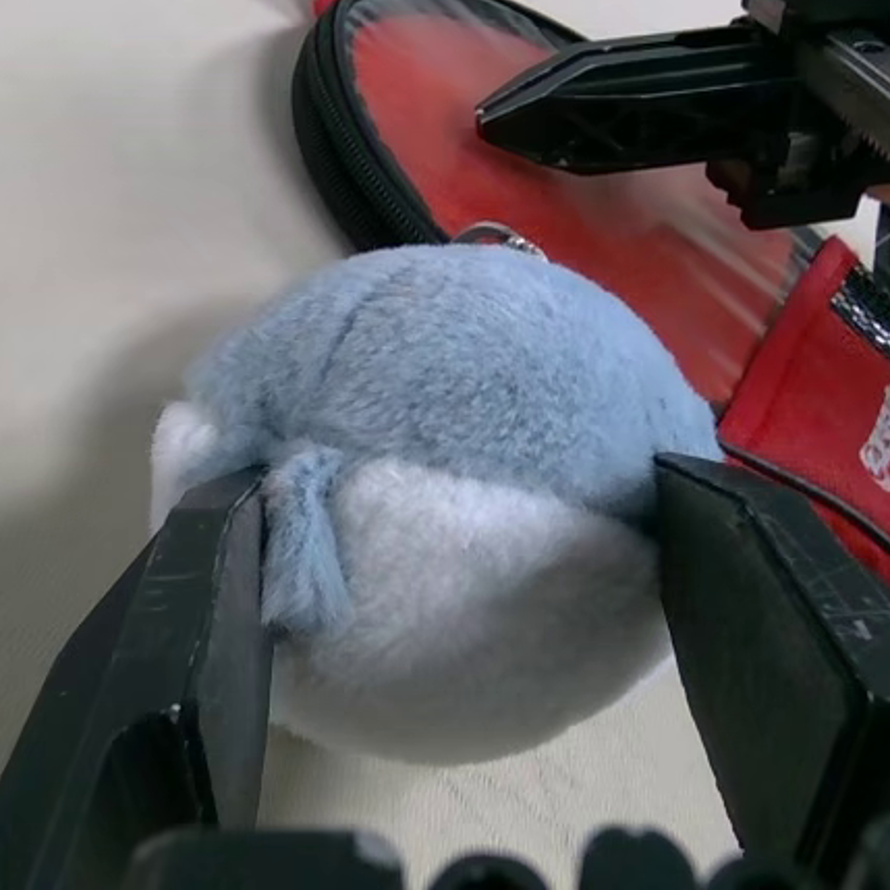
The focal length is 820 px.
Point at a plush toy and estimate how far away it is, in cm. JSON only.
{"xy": [440, 434], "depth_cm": 8.8}
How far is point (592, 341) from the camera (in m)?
0.102
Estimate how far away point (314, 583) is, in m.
0.084
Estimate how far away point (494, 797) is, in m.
0.119
